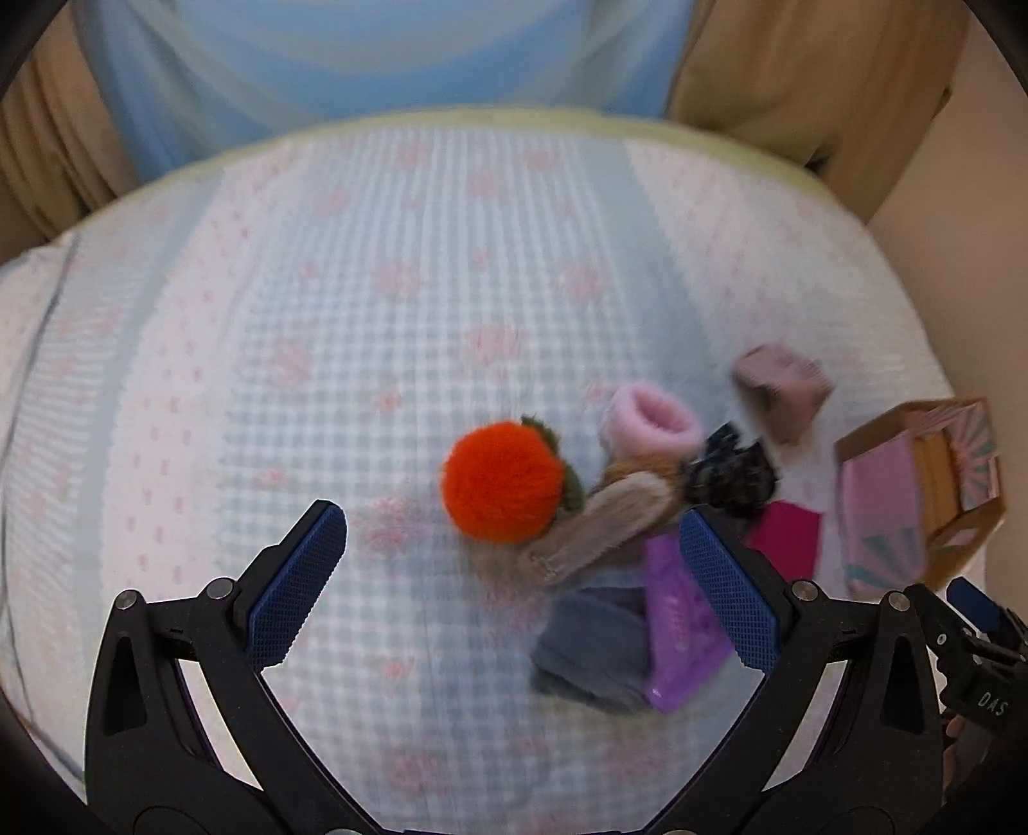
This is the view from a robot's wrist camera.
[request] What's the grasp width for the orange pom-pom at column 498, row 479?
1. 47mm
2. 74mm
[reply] 2.
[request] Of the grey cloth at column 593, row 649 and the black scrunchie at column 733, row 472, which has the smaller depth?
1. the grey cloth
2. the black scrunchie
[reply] 1.
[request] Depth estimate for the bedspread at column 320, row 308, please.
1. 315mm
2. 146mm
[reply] 1.
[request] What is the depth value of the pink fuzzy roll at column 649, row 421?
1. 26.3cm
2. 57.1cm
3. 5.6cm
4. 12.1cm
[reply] 1.
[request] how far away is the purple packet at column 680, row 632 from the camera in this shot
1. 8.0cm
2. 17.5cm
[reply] 2.
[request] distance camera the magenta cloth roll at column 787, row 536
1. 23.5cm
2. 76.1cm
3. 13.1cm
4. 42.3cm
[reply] 1.
